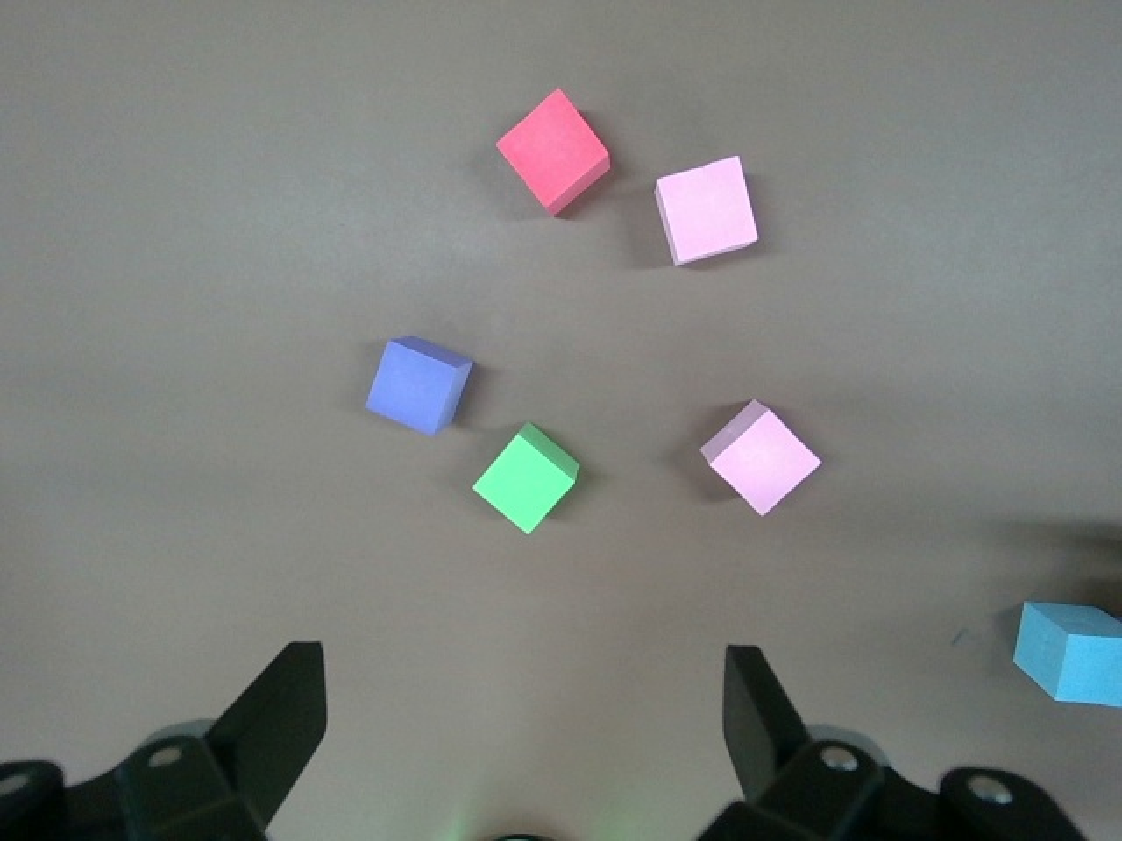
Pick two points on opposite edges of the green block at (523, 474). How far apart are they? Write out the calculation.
Physical size ≈ 5.9 cm
Endpoints: (499, 454), (556, 501)
Apparent size = √((556 - 499)² + (501 - 454)²) = 74 px
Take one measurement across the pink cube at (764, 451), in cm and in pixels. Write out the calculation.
Physical size ≈ 6.1 cm
Endpoints: (733, 484), (788, 428)
Apparent size = √((788 - 733)² + (484 - 428)²) = 78 px
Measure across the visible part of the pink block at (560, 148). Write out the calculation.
Physical size ≈ 6.2 cm
Endpoints: (523, 180), (588, 124)
Apparent size = √((588 - 523)² + (180 - 124)²) = 86 px
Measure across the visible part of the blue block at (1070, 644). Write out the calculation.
Physical size ≈ 7.8 cm
Endpoints: (1065, 699), (1075, 607)
Apparent size = √((1075 - 1065)² + (699 - 607)²) = 93 px
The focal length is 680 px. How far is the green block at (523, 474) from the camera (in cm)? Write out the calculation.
Depth = focal length × physical size / apparent size = 680 × 5.9 / 74 = 54.2 cm
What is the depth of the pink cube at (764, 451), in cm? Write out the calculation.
Depth = focal length × physical size / apparent size = 680 × 6.1 / 78 = 53.2 cm
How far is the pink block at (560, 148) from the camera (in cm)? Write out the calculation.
Depth = focal length × physical size / apparent size = 680 × 6.2 / 86 = 49.0 cm
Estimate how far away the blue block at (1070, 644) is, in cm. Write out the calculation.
Depth = focal length × physical size / apparent size = 680 × 7.8 / 93 = 57.0 cm
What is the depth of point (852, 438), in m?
0.58
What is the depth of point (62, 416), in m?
0.63
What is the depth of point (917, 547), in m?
0.59
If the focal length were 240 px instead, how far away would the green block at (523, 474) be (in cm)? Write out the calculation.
Depth = focal length × physical size / apparent size = 240 × 5.9 / 74 = 19.1 cm
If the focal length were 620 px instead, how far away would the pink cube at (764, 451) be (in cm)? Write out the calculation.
Depth = focal length × physical size / apparent size = 620 × 6.1 / 78 = 48.5 cm
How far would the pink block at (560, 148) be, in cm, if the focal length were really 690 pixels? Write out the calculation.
Depth = focal length × physical size / apparent size = 690 × 6.2 / 86 = 49.7 cm
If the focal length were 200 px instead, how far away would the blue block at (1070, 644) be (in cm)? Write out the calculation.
Depth = focal length × physical size / apparent size = 200 × 7.8 / 93 = 16.8 cm
